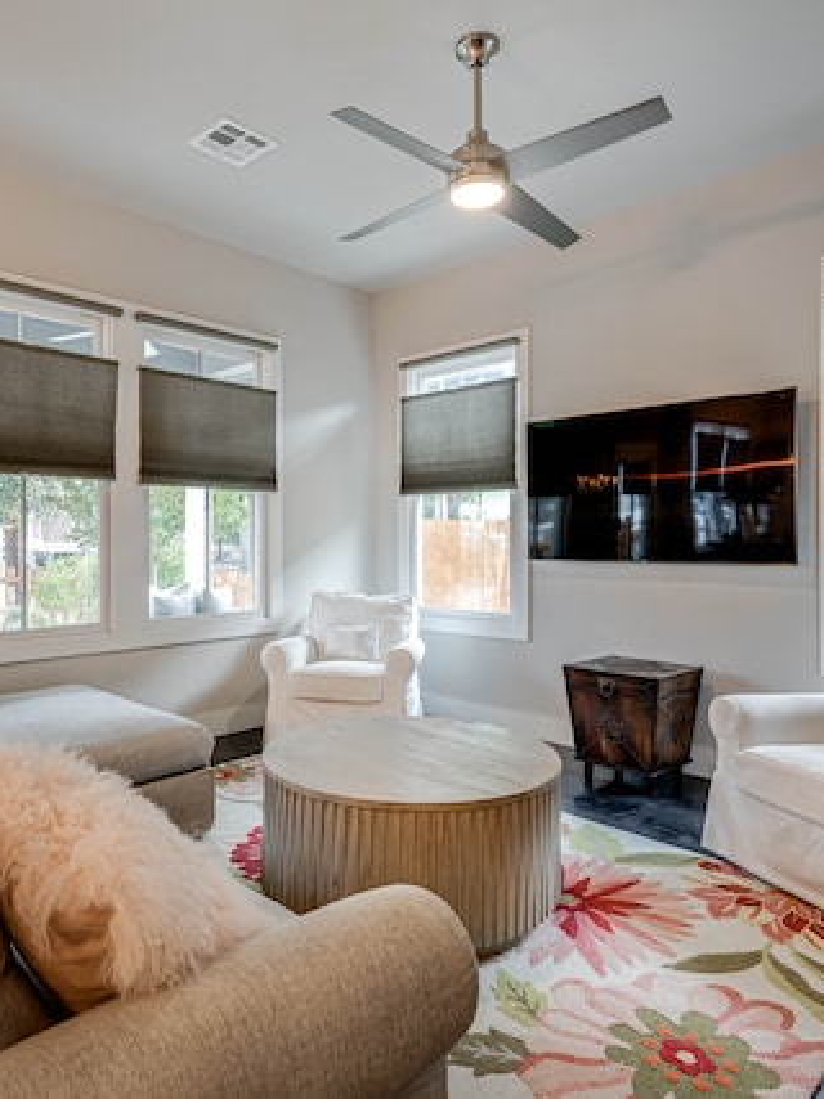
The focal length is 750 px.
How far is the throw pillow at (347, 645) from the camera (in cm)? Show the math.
Opposite edges: (323, 643), (378, 643)
Real span ~ 32.9 cm
Span in pixels = 378 - 323 = 55 px
Depth = focal length * real span / span in pixels = 750 * 32.9 / 55 = 448.6 cm
